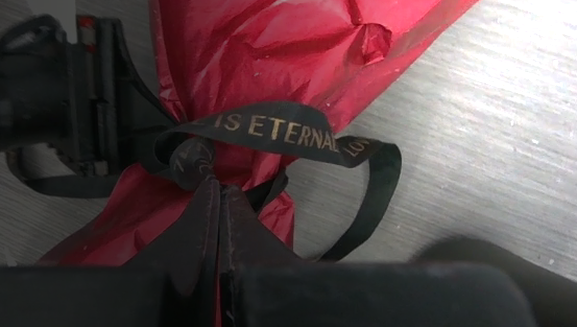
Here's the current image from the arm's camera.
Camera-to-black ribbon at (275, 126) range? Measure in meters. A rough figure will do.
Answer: 0.21
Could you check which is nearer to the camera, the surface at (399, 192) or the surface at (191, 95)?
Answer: surface at (191, 95)
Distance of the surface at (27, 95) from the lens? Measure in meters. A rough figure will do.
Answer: 0.23
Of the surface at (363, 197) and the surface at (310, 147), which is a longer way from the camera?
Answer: surface at (363, 197)
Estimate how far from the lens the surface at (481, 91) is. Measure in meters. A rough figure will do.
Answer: 0.38
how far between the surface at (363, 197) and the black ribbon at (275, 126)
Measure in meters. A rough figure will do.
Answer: 0.19
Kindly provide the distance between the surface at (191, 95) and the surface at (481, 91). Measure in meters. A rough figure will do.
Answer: 0.25
